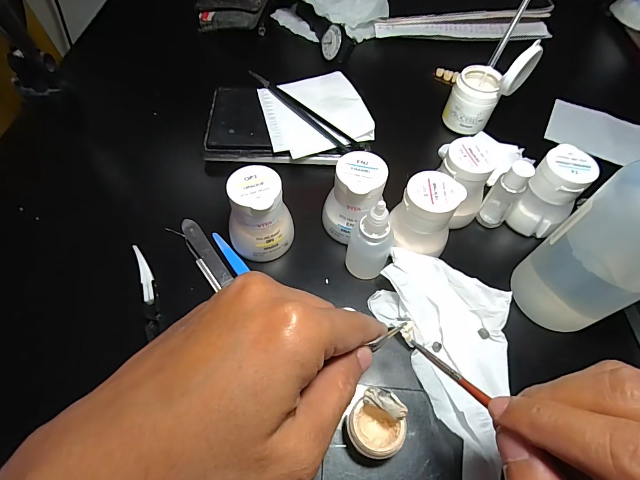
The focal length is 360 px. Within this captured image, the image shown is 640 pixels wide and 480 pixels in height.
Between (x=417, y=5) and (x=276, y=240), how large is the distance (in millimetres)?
681

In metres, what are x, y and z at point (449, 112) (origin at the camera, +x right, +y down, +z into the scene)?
(0.129, -0.127, 0.357)

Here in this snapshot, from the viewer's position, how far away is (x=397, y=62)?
18.79 inches

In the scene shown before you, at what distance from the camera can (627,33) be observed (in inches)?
18.46

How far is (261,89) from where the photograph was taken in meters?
0.357

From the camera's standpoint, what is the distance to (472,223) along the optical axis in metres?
0.310

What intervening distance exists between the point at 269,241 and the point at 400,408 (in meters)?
0.139

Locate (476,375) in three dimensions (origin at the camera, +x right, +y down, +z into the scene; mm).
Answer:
(100, 86, 229)

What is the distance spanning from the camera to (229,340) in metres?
0.133

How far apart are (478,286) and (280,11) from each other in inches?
17.00

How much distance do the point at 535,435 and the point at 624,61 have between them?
0.574 m

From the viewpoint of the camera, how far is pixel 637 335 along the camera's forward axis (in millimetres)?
256

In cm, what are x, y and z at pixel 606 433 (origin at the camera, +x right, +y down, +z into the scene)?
(8.8, 6.0, 11.1)

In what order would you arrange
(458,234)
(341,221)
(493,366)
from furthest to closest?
(458,234) > (341,221) > (493,366)

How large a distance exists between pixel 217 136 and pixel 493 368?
0.286 meters

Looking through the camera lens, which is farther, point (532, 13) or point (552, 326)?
point (532, 13)

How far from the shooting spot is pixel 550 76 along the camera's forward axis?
62.2cm

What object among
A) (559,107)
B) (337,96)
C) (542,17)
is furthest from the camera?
(542,17)

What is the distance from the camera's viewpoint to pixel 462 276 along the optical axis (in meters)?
0.250

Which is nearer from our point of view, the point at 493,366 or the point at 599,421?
the point at 599,421

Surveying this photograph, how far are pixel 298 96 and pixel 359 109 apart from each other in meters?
0.062

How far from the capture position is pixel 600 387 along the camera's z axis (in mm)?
126

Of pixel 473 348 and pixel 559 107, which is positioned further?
pixel 559 107
